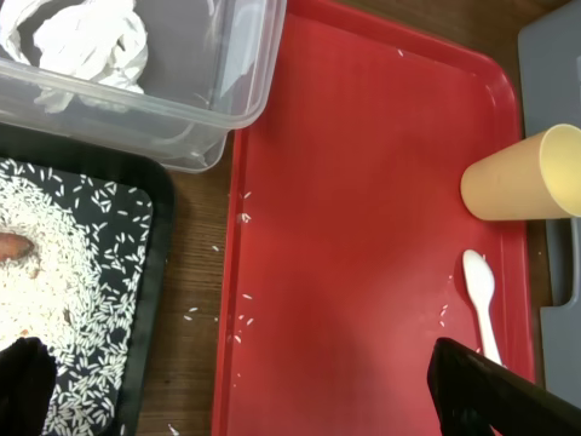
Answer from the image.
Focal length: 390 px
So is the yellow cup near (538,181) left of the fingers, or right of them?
Right.
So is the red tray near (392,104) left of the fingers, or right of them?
Right.
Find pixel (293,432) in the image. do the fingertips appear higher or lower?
Higher.
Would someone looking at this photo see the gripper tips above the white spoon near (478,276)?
No.
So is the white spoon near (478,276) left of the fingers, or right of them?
Right.
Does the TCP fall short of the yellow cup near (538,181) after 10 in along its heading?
No.
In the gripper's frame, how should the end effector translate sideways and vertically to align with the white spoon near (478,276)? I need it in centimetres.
Right: 21.8 cm; down: 13.2 cm.
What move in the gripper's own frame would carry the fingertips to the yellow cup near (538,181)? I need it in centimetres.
Right: 22.2 cm; down: 3.0 cm; forward: 20.3 cm.
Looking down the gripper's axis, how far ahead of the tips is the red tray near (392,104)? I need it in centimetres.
30.3 cm.
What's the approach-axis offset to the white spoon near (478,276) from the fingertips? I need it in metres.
0.227 m.
